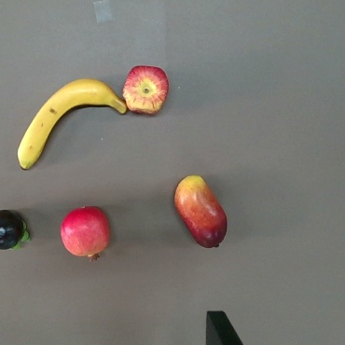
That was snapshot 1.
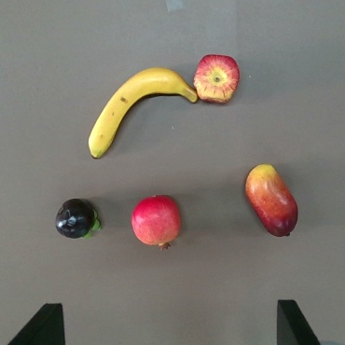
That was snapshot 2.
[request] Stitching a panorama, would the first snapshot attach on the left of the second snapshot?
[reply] no
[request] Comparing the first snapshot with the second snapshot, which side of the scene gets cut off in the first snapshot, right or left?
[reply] left
